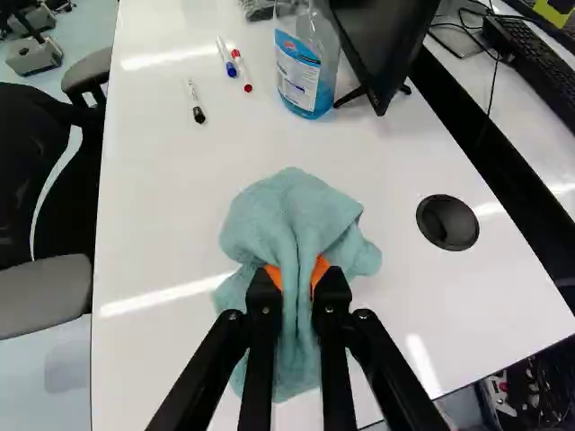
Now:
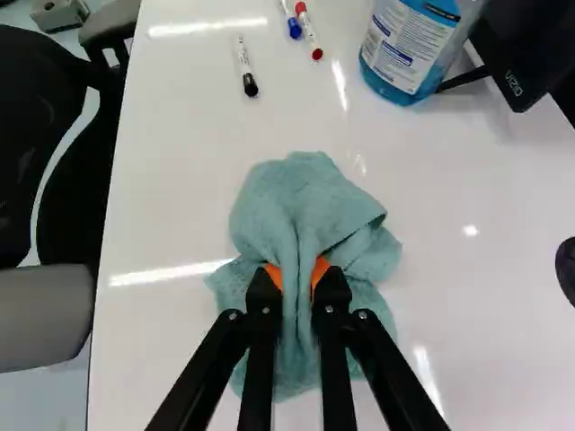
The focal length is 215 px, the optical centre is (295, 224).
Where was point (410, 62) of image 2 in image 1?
[303, 91]
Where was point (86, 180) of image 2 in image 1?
[75, 203]
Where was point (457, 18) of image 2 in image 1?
[319, 62]
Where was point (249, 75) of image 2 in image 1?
[197, 108]
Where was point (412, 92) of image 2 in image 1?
[312, 110]
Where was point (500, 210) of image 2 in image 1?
[377, 184]
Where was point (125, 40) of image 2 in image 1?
[101, 85]
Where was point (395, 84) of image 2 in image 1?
[301, 106]
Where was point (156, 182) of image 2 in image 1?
[133, 191]
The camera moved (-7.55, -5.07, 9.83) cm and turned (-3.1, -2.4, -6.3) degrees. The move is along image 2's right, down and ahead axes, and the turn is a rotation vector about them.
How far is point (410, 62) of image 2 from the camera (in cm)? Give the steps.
Same point in image 1: (303, 91)
Lens distortion: small
Without the rotation = (303, 91) rotated by (3.1, 2.4, 6.3) degrees = (328, 76)
Parallax in x = 328 - 410 = -82 px
Pixels from centre = 328 - 295 = 33 px
Depth = (focal length · move right - pixels from centre · move ahead) / parallax = (215 · (-7.55) - 33 · 9.83) / (-82) = (-1623.25 - 324.39) / (-82) = -1947.64 / (-82) = 23.8 cm
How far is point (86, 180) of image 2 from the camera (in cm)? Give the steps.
Same point in image 1: (75, 203)
Lens distortion: small
Without the rotation = (75, 203) rotated by (3.1, 2.4, 6.3) degrees = (95, 169)
Parallax in y = 169 - 180 = -11 px
Pixels from centre = 169 - 224 = -55 px
Depth = (focal length · move down - pixels from centre · move ahead) / parallax = (215 · (-5.07) - (-55) · 9.83) / (-11) = (-1090.05 - (-540.65)) / (-11) = -549.4 / (-11) = 49.9 cm
